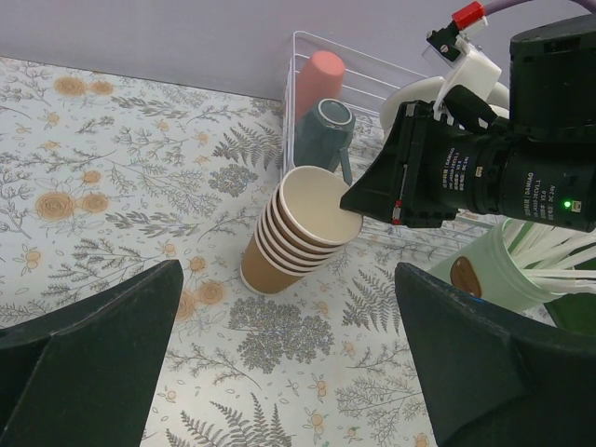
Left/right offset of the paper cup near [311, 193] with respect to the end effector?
About 2.0 centimeters right, I think.
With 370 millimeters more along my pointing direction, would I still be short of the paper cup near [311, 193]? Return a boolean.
False
